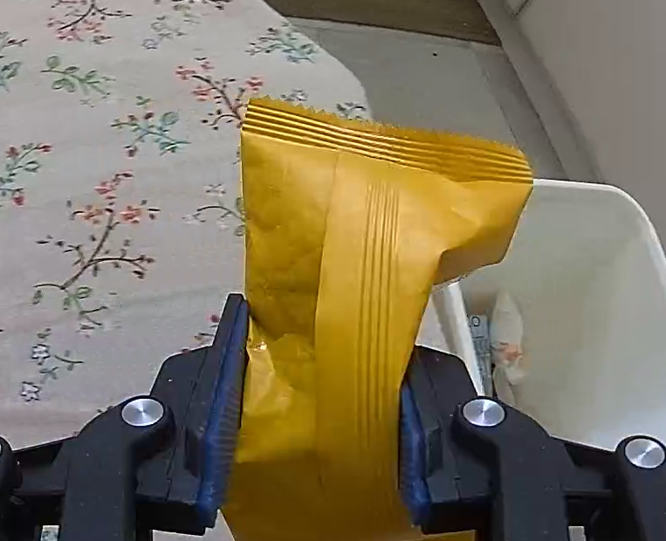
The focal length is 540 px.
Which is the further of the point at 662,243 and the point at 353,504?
the point at 662,243

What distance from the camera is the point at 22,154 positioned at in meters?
0.24

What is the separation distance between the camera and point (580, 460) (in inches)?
2.94

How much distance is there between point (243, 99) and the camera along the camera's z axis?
307 mm

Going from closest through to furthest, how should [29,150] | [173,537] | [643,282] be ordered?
[173,537]
[29,150]
[643,282]

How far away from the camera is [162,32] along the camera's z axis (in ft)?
1.00

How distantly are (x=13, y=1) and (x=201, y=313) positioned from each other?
0.24 meters

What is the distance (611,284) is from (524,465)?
41.9 cm

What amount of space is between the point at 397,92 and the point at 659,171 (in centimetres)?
38.6

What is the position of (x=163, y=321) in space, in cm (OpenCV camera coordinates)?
(-7.8, 2.5, 24.1)

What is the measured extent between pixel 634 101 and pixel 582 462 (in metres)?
0.69

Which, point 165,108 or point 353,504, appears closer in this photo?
point 353,504

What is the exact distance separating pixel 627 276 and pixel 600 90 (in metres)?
0.37

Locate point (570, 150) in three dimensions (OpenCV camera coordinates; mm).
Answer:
(367, -173, 756)

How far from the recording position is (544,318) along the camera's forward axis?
50.5 cm

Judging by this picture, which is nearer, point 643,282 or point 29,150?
point 29,150

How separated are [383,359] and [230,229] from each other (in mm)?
195

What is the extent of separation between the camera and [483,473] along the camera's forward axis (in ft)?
0.24

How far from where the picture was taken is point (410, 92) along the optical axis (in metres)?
0.75

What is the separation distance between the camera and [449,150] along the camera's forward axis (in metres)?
0.11

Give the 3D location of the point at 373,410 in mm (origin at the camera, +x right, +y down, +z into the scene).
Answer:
(7, 23, 88)

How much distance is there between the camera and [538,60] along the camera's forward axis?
30.03 inches

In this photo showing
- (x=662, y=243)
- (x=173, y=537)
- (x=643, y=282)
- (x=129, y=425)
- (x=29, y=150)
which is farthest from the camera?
(x=662, y=243)
